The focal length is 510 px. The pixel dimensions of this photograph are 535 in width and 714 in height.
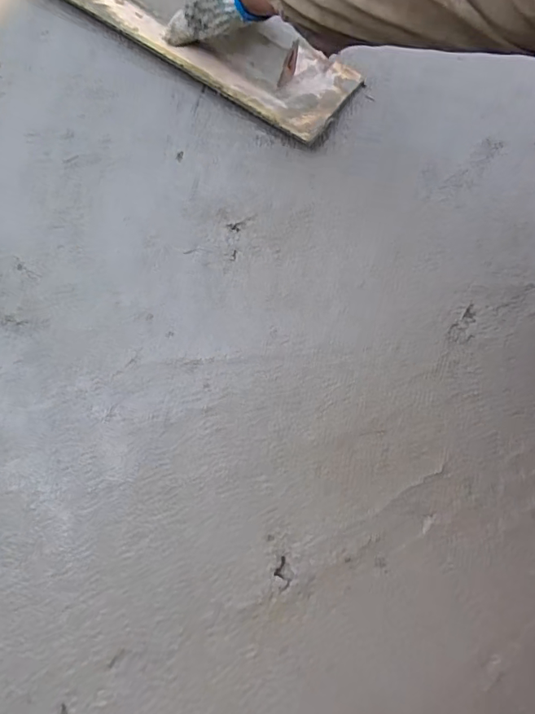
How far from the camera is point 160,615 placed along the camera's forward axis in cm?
51.4

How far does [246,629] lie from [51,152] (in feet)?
1.792

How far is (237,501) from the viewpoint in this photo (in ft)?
1.716

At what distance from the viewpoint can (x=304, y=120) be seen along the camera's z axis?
1.747 ft

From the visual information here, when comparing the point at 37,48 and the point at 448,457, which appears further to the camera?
the point at 37,48

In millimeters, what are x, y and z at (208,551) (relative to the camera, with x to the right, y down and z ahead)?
(-57, 183, 519)

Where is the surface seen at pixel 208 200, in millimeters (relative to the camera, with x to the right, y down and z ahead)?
(-67, -178, 556)

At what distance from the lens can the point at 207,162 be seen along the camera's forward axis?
55.9cm

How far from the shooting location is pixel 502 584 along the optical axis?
1.663ft

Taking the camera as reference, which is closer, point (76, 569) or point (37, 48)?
point (76, 569)

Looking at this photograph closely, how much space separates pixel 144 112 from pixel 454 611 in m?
0.621

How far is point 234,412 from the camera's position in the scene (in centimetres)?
53.0

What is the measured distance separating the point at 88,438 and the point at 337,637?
0.306 metres

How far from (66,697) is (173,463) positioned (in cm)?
22.5

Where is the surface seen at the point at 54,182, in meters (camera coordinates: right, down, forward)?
(-0.244, -0.202, 0.568)

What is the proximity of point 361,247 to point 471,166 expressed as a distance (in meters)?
0.162

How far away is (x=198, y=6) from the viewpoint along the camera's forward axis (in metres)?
0.467

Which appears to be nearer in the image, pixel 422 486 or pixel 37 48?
pixel 422 486

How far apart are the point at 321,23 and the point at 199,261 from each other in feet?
0.862

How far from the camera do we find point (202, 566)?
0.518m

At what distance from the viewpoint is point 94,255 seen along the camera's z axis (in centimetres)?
55.6
